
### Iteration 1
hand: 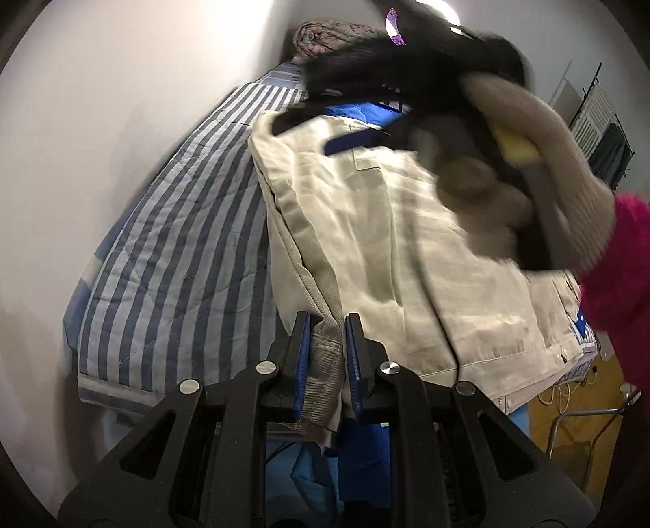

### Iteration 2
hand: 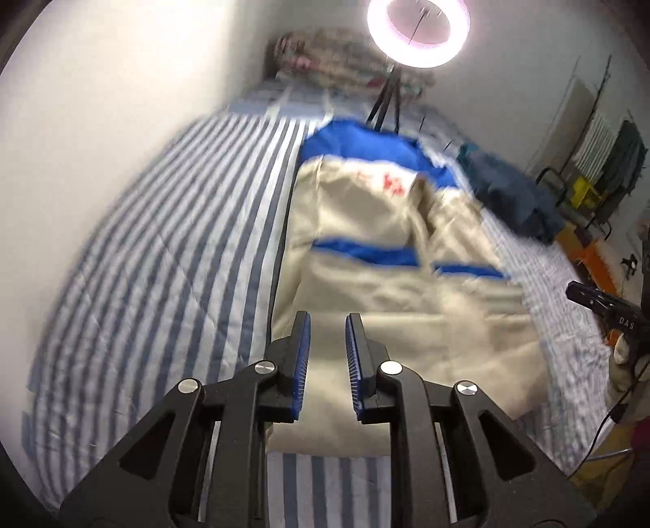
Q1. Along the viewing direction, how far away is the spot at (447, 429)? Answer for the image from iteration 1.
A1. Approx. 5.8 cm

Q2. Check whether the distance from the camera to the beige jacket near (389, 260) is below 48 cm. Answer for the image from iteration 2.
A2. Yep

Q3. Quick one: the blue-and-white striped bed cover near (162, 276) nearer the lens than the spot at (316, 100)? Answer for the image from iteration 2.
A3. Yep

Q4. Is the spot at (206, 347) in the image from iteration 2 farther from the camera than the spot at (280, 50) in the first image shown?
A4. Nope

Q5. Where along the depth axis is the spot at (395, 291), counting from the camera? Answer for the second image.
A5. Approx. 24.0 cm

